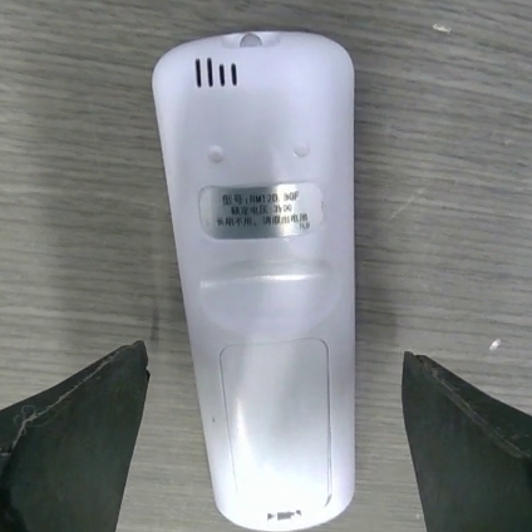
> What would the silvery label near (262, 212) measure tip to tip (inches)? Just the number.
1.1
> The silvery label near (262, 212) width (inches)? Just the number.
0.4
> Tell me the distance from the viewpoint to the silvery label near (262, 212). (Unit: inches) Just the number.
4.8
